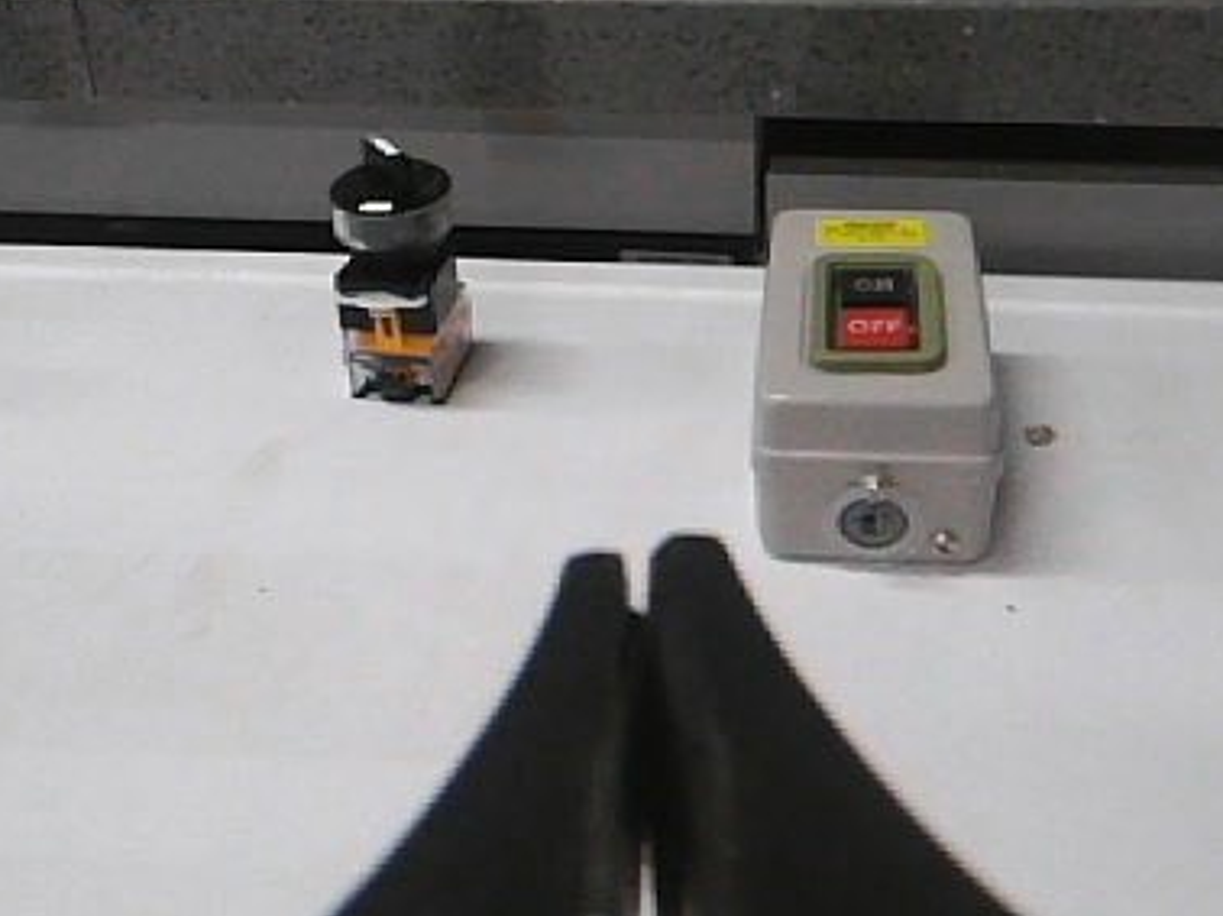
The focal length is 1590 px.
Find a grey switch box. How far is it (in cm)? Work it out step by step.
Location: (875, 383)
Edges: (755, 388), (998, 388)
Span in pixels = 998 - 755 = 243 px
Actual span ≈ 5.7 cm
Distance from the camera = focal length * actual span / span in pixels = 1590 * 5.7 / 243 = 37.3 cm
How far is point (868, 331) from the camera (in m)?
0.393
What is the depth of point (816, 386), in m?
0.379
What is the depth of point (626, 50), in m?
0.500
